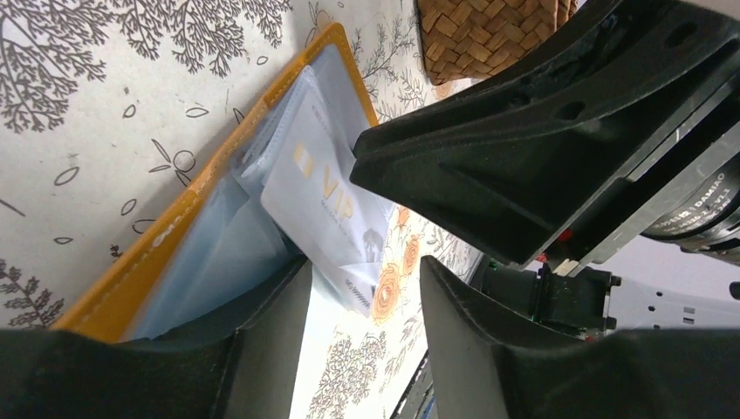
Q: Sweeping your eyes across from the right edge, would the orange cover at (99, 318) be seen before or after the midpoint?
A: After.
Q: Which half of the picture (right or left) would you mask so that the part of the orange cover at (99, 318) disappears?
A: Left.
